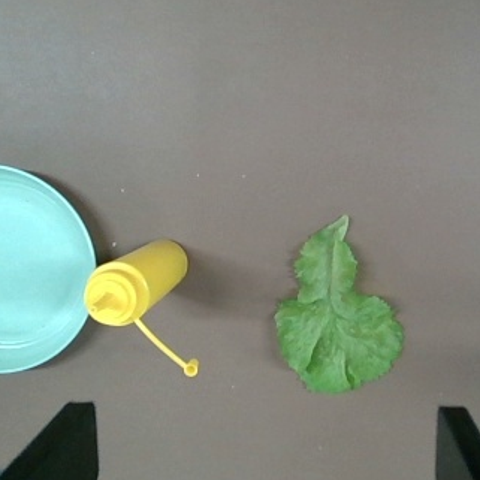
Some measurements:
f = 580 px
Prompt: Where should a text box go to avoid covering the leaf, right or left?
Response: left

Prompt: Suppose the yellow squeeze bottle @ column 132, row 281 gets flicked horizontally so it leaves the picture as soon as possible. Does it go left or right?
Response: left

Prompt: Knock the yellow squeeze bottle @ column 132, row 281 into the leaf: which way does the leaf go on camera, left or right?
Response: right

